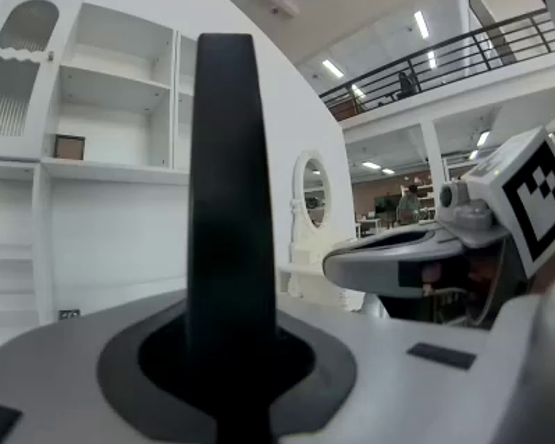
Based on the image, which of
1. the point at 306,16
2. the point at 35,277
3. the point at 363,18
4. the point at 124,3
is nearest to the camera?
the point at 35,277

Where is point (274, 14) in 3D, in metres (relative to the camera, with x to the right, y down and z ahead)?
(0.270, -4.576, 3.448)

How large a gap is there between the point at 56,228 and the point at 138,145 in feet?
1.534

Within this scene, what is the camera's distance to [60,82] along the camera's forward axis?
0.332m

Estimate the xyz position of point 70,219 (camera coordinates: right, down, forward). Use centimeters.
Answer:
(-72.9, 2.0, 52.0)

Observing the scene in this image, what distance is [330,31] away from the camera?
11.497 ft

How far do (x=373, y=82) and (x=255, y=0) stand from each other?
2.978 m

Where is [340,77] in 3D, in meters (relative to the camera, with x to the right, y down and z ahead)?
(1.926, -3.816, 5.052)

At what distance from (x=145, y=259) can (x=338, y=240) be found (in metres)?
1.634

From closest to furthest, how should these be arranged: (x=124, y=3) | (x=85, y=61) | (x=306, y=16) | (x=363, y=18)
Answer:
1. (x=85, y=61)
2. (x=124, y=3)
3. (x=363, y=18)
4. (x=306, y=16)

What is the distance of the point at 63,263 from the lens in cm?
50.3

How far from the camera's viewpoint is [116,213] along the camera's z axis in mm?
657

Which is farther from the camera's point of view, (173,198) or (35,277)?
(173,198)

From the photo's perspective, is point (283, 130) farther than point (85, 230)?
Yes

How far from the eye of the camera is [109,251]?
639 millimetres

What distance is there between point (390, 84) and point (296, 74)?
116.73 inches

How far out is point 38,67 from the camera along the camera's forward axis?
227 millimetres

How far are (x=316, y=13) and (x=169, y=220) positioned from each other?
544.5 centimetres

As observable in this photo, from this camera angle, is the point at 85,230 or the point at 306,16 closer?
the point at 85,230

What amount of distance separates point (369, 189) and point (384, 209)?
0.792 m

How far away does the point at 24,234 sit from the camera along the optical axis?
0.362 m

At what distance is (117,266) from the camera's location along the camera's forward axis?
0.665m

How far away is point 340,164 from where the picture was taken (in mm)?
2212
